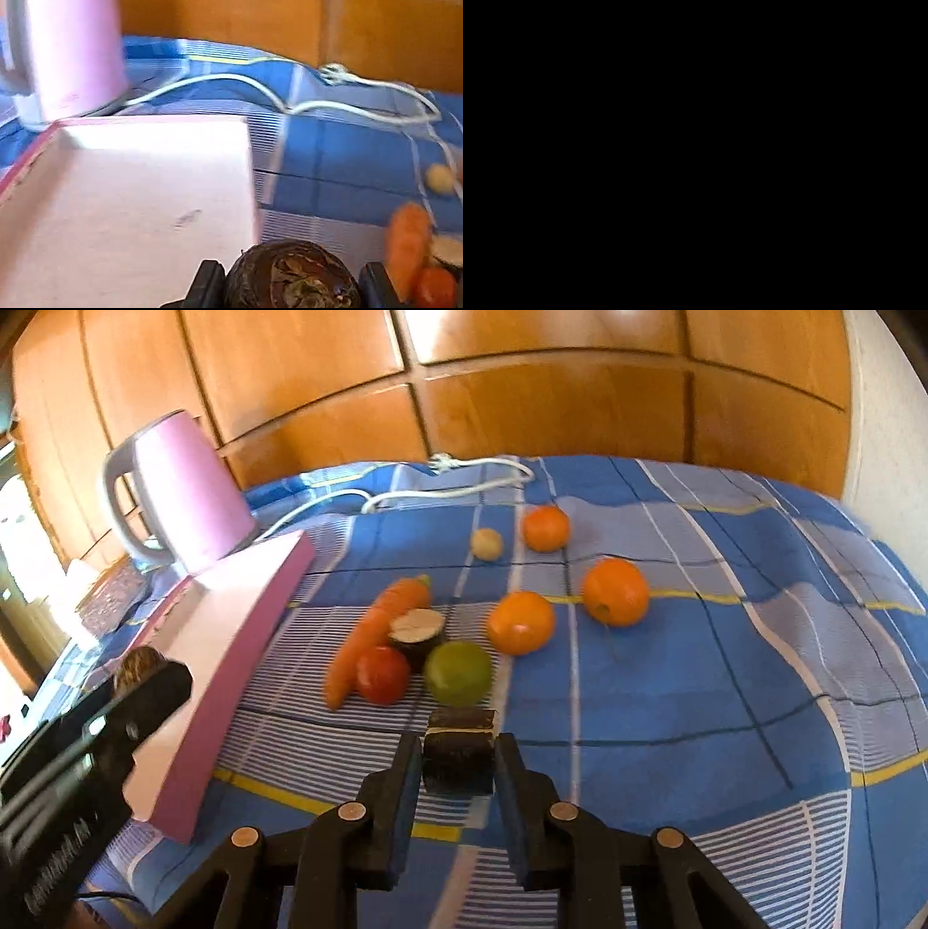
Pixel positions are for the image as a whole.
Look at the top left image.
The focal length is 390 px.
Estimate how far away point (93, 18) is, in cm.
34.7
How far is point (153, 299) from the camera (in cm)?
19.8
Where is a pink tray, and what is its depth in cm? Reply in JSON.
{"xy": [91, 265], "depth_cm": 21.3}
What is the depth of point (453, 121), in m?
0.450
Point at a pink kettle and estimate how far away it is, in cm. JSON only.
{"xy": [60, 12], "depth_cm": 31.6}
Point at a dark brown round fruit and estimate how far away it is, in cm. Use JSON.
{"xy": [292, 307], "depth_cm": 9.6}
